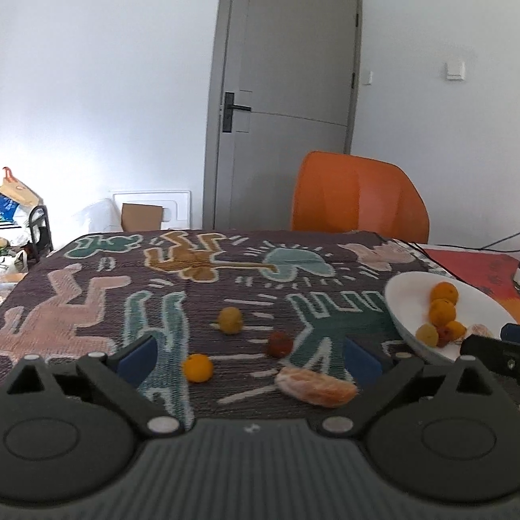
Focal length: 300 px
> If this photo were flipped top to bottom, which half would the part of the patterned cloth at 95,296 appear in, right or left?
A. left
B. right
A.
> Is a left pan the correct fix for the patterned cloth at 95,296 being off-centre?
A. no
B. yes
B.
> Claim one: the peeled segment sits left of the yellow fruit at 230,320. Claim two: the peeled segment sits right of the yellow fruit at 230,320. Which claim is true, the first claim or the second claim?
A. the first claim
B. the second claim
B.
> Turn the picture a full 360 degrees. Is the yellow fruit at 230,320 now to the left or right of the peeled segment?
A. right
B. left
B.
